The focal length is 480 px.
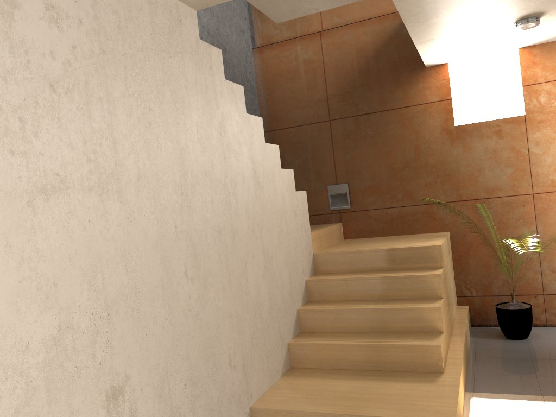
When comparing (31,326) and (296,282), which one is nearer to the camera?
(31,326)

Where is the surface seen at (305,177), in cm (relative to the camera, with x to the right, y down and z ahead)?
(29, -33, 518)

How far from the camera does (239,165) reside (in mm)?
3036

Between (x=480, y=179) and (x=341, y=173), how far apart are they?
52.8 inches

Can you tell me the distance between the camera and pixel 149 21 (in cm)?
231

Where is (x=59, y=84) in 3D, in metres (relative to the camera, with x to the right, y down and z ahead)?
(-0.80, -0.46, 1.78)

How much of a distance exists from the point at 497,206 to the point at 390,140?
1.17 meters

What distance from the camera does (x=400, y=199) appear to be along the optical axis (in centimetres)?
480

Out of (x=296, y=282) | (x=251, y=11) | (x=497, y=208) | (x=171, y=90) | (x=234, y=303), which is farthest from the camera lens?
(x=251, y=11)

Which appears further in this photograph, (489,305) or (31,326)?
(489,305)

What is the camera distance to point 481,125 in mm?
4476

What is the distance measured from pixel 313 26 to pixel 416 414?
158 inches

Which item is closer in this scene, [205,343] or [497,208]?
[205,343]

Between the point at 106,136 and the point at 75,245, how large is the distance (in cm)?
48

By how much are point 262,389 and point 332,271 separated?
133 cm

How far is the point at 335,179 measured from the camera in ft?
16.6

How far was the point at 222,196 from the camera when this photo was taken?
2.80m

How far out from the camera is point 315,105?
5.09 meters

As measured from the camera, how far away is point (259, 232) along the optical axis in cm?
321

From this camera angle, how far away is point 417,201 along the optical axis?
474cm

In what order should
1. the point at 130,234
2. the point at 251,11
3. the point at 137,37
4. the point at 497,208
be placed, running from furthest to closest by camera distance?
the point at 251,11 → the point at 497,208 → the point at 137,37 → the point at 130,234

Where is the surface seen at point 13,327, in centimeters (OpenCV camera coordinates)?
(-83, 37, 151)

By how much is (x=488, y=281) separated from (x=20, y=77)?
166 inches
